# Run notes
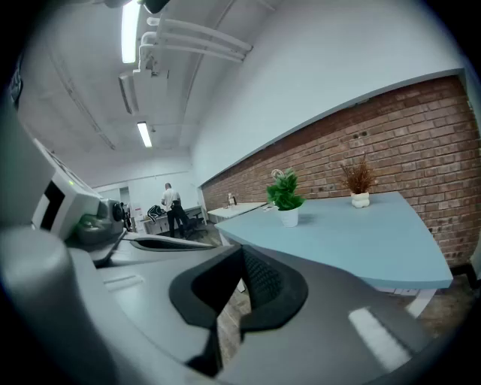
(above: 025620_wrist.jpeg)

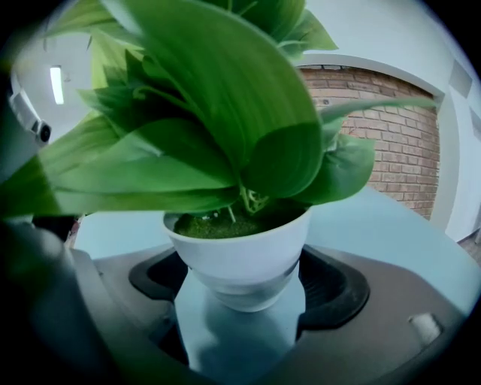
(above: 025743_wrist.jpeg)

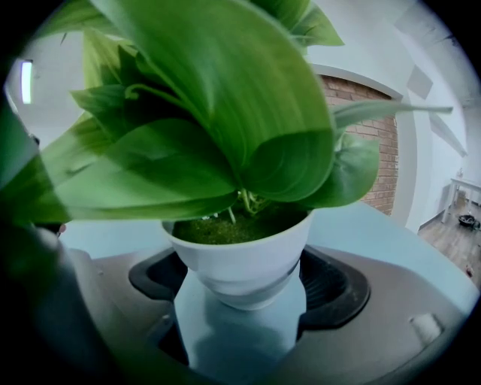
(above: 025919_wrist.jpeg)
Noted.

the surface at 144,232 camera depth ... 0.20 m
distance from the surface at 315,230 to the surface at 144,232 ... 0.35 m
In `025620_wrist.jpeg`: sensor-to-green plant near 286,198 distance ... 0.51 m
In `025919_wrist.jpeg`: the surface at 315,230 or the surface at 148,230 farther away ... the surface at 148,230
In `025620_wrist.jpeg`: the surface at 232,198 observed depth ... 1.37 m
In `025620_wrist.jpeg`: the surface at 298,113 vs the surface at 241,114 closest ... the surface at 298,113
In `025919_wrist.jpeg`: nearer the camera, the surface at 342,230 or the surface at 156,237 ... the surface at 342,230
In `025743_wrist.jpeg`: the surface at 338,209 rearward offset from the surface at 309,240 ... 0.07 m
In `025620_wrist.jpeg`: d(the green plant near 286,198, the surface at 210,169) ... 2.27 m
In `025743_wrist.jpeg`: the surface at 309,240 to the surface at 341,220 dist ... 0.10 m
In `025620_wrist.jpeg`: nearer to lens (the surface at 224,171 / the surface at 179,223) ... the surface at 224,171
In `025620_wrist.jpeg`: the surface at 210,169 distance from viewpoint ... 2.52 m
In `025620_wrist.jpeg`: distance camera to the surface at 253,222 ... 0.76 m
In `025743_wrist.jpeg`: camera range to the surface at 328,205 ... 0.25 m
